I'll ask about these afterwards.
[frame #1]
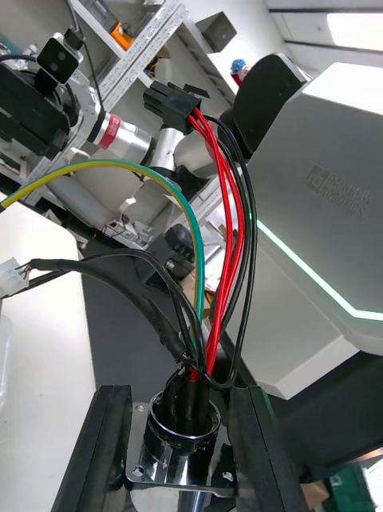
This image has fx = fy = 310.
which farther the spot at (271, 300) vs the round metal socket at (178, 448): the spot at (271, 300)
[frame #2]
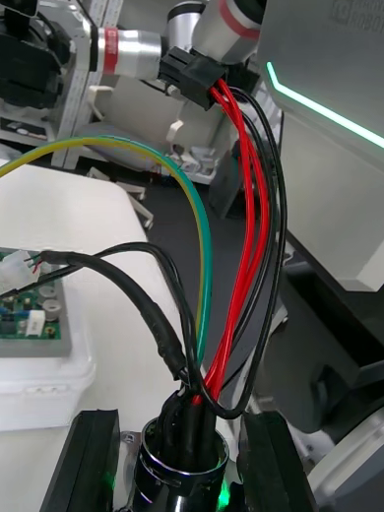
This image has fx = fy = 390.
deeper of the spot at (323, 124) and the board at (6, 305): the board at (6, 305)
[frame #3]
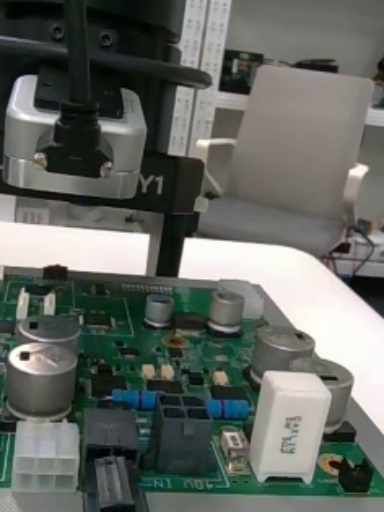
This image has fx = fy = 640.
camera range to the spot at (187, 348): 0.2 m
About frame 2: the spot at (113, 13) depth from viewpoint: 2.2 m
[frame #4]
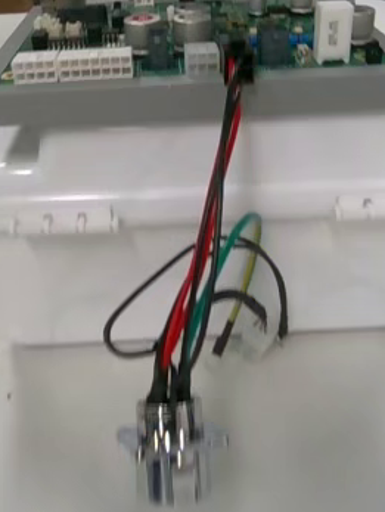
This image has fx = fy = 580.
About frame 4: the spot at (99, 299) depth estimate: 0.3 m
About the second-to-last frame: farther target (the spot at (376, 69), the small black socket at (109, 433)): the spot at (376, 69)
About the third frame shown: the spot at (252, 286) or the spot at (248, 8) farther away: the spot at (248, 8)
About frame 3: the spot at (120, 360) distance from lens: 0.2 m
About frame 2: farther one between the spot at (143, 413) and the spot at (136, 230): the spot at (136, 230)
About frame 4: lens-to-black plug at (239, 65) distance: 0.2 m
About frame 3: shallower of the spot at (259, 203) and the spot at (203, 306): the spot at (203, 306)
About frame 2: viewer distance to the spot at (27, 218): 0.8 m
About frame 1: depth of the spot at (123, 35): 2.2 m
